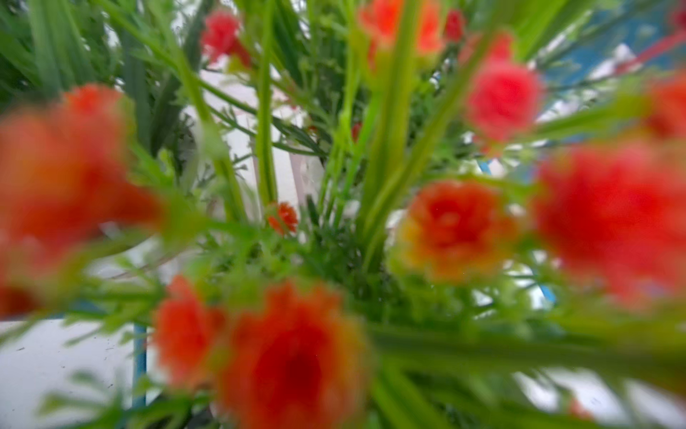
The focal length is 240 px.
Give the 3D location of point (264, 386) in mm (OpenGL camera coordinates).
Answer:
(-15, -34, -49)

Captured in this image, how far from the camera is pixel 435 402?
6.0cm

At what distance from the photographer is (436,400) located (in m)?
0.060

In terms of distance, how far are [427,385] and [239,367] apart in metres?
0.045

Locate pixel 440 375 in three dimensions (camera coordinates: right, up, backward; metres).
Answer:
(0.025, -0.039, -0.060)

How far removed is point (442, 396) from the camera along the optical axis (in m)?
0.060

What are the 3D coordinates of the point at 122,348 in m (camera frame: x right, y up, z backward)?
(-0.154, -0.093, -0.170)

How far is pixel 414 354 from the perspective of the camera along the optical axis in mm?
54

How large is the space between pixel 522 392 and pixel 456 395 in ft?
0.060

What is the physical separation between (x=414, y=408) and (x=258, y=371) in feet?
0.113

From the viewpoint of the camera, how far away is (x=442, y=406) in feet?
0.199

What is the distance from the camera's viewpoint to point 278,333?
38 mm

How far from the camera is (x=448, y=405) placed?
6.2 centimetres

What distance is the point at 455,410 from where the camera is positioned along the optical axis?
0.062 m

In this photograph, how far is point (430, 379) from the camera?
0.060m

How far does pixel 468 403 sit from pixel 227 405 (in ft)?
0.176
